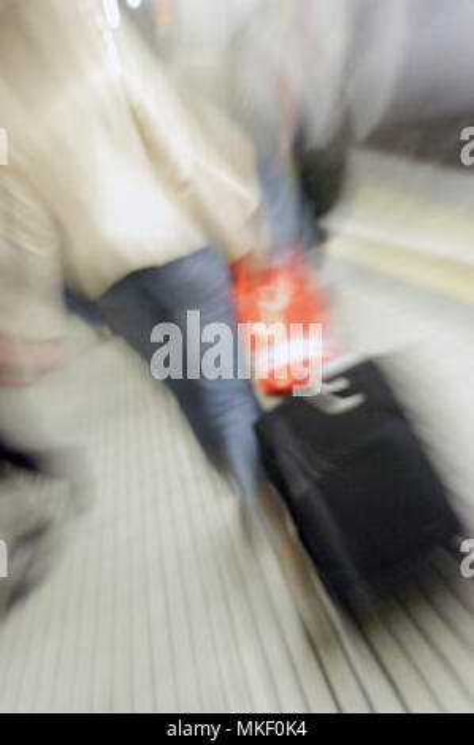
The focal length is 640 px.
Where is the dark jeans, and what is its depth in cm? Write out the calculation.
Location: (194, 397)
Edge pixels: (156, 270), (254, 492)
Span in pixels = √((254 - 156)² + (492 - 270)²) = 243 px
Real span ≈ 60.7 cm
Distance from the camera = focal length · real span / span in pixels = 640 · 60.7 / 243 = 159.9 cm
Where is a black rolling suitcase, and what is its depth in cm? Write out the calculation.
Location: (355, 482)
Edge pixels: (321, 393), (393, 577)
Span in pixels = √((393 - 321)² + (577 - 393)²) = 198 px
Real span ≈ 47.4 cm
Distance from the camera = focal length · real span / span in pixels = 640 · 47.4 / 198 = 153.2 cm
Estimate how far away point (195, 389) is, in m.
1.672
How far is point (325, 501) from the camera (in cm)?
151.4
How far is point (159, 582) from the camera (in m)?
2.006
